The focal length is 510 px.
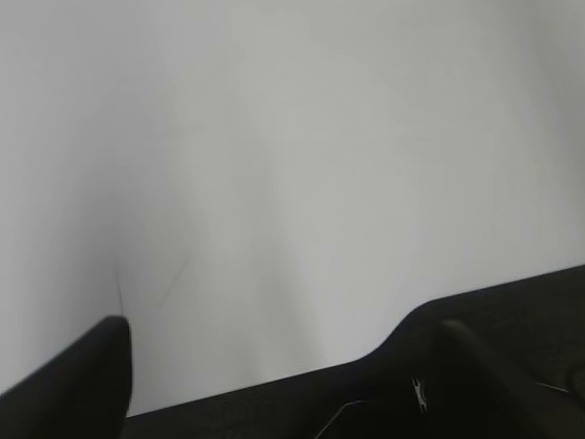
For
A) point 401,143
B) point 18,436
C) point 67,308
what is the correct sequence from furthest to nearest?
point 401,143 → point 67,308 → point 18,436

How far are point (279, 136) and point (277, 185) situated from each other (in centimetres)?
3.6

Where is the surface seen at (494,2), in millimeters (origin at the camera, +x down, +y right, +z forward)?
(-165, 153, 394)

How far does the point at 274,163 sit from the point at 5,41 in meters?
0.211

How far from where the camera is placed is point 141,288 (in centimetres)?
31.3

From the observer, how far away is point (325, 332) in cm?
31.2

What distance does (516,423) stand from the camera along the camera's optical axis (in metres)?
0.085

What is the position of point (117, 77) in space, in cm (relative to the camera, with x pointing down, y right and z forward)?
(-9.9, -12.2, 35.5)

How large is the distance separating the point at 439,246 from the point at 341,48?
15.9 cm

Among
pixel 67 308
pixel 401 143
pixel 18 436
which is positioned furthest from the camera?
pixel 401 143

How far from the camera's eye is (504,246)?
0.336m

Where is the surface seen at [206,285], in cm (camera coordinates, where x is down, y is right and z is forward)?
(4.1, -5.3, 31.6)

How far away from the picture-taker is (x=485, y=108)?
0.366 metres

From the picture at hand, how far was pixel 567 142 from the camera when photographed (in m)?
0.361

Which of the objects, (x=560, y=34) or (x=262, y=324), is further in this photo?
(x=560, y=34)

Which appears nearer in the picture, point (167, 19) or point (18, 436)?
point (18, 436)

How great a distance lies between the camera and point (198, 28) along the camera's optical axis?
0.371 m

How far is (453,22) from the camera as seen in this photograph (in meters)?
0.386

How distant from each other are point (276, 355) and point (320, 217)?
0.091 meters

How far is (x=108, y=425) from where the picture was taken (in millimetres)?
105

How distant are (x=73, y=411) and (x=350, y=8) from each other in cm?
36.2

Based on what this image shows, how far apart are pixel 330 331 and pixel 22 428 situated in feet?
0.816
